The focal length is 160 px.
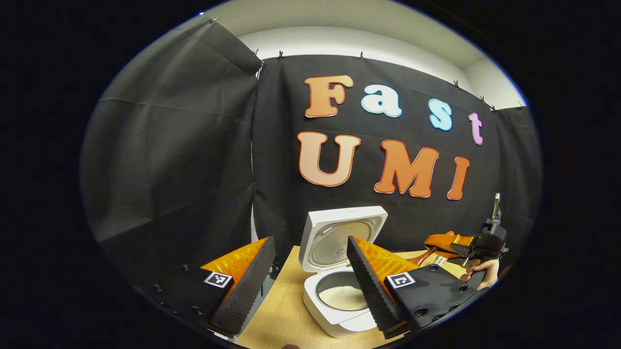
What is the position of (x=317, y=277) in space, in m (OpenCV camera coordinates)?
(0.015, 0.336, 0.358)

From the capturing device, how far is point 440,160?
0.658 meters

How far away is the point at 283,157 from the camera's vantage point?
0.840 metres

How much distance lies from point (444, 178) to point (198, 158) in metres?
1.221

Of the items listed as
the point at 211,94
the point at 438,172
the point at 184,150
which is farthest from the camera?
the point at 438,172

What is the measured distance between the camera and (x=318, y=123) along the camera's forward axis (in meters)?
0.770

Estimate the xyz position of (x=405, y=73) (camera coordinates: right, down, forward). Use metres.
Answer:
(0.612, -0.750, 0.654)

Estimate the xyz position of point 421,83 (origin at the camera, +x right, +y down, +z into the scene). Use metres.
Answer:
(0.712, -0.674, 0.641)

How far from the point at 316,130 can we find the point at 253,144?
1.186 feet

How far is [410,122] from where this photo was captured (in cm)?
68.4

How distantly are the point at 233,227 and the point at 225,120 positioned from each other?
1.989 ft

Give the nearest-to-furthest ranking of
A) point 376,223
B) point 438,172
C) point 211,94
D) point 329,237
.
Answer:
point 329,237, point 376,223, point 211,94, point 438,172

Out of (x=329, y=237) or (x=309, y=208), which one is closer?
(x=329, y=237)

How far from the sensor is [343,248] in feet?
1.082

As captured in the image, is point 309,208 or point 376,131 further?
point 309,208

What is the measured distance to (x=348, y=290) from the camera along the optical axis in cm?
37.0

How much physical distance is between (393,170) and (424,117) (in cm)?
43.3

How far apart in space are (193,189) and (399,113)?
3.458 ft

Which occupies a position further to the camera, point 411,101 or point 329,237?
point 411,101

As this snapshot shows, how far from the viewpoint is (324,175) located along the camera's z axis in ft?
2.574

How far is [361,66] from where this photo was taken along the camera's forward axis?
27.48 inches

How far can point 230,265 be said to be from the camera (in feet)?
0.276

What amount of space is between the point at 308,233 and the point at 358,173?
559 mm
